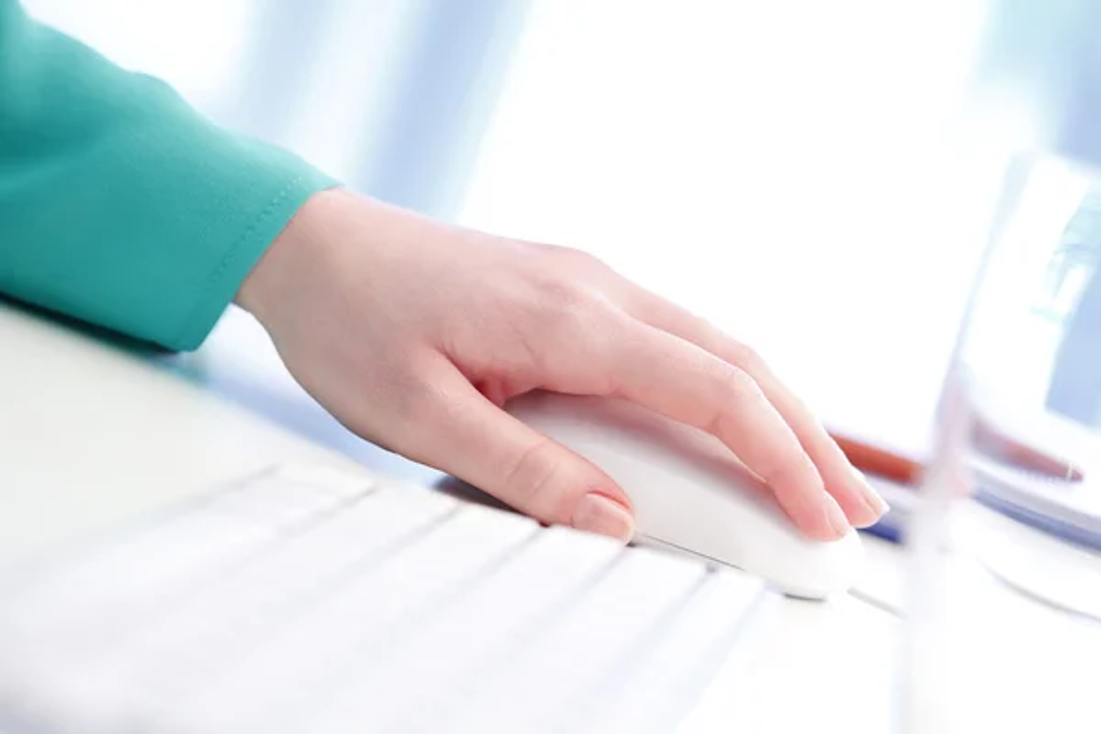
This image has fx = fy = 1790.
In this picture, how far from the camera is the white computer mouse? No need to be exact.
The white computer mouse sits about 44 cm away.
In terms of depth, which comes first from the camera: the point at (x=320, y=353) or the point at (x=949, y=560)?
Pretty sure it's the point at (x=949, y=560).
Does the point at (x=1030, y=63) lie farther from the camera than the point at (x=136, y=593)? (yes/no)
yes
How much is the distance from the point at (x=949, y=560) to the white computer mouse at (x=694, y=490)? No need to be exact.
~15 cm
